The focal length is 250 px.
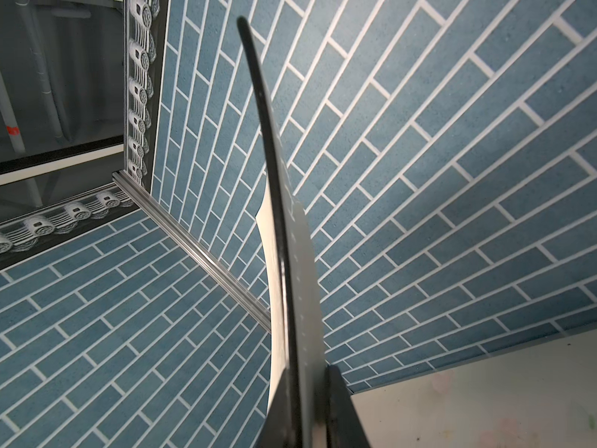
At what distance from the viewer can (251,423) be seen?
2.007 feet

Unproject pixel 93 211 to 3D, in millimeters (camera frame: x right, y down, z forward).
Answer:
(-573, -31, 733)

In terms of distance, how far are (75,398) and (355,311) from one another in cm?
60.0

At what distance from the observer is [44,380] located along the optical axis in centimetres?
50.0

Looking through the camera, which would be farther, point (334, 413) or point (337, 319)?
point (337, 319)

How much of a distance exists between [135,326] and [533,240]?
810 millimetres

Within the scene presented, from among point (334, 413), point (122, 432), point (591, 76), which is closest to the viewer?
point (334, 413)

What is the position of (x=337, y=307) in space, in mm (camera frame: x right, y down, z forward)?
(98, 197, 620)

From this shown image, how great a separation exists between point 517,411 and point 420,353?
0.703 ft

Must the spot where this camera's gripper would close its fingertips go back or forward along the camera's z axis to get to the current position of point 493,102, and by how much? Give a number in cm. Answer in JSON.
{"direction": "forward", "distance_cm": 22.1}

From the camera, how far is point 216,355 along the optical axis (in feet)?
2.174

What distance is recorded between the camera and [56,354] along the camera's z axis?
52.8 centimetres

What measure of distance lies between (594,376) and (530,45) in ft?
1.268

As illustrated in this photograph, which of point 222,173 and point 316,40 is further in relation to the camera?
point 222,173

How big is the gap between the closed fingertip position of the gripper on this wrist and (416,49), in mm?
386

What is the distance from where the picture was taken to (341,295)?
0.595 meters

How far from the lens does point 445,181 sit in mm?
379

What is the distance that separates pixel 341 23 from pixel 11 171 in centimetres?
233.2

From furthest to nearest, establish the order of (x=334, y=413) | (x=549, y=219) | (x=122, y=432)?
1. (x=122, y=432)
2. (x=549, y=219)
3. (x=334, y=413)

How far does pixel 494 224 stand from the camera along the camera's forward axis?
36.9cm

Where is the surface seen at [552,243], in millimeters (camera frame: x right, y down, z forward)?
(359, 25, 342)

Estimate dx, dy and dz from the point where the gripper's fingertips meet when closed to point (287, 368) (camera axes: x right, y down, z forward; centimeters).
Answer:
(-0.6, -1.6, -2.2)

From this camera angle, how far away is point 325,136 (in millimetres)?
441

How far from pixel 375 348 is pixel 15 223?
3.014 feet

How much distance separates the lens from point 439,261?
43.7 cm

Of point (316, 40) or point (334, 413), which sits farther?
point (316, 40)

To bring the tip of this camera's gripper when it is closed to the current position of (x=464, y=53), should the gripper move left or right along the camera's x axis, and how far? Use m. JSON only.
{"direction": "right", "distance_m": 0.200}
